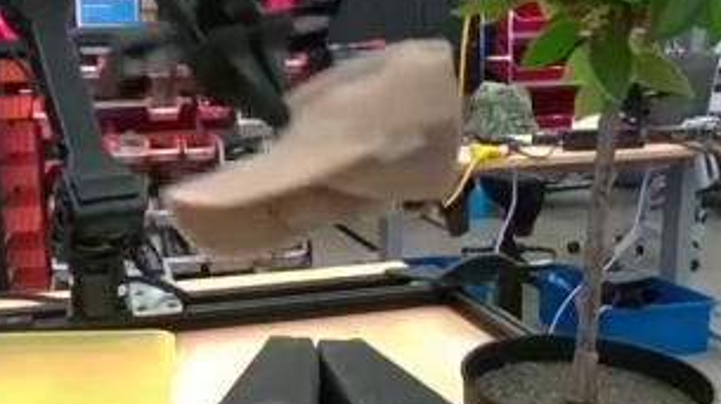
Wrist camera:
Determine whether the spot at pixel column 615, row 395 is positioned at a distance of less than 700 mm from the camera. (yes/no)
yes

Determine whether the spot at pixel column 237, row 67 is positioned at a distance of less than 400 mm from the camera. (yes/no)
no

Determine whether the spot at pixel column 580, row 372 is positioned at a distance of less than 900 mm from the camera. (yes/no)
yes

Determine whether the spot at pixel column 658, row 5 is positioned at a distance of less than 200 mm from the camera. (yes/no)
no

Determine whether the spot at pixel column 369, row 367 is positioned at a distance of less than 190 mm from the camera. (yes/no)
yes

